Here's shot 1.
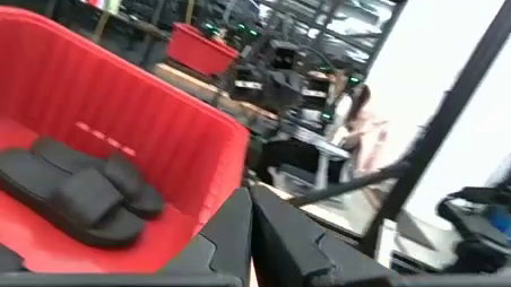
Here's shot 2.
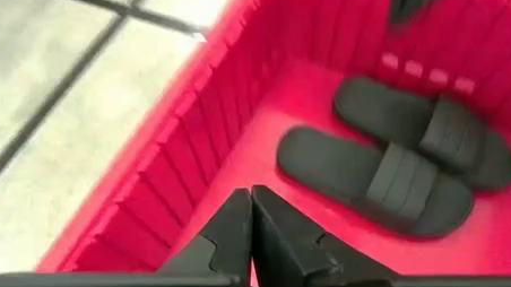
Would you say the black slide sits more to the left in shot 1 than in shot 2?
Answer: yes
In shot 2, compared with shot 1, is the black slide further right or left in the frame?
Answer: right
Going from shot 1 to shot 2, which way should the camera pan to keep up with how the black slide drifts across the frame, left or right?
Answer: right
